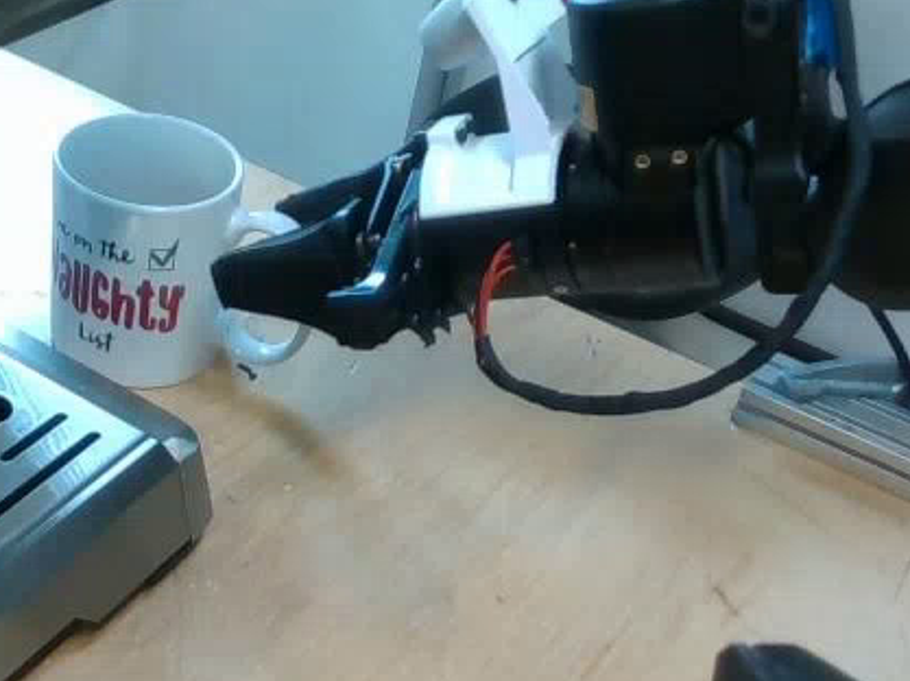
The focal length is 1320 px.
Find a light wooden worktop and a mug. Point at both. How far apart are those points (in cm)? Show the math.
Light wooden worktop: pixel (489, 627), depth: about 51.0 cm
Mug: pixel (136, 245), depth: about 54.1 cm
Difference in the image plane: about 20.7 cm
Depth difference = 54.1 - 51.0 = 3.1 cm
Distance = sqrt(difference in the image plane^2 + depth difference^2) = sqrt(20.7^2 + 3.1^2) = 20.9 cm
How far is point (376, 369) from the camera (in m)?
0.627
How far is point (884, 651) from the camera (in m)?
0.526
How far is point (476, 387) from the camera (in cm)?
62.8
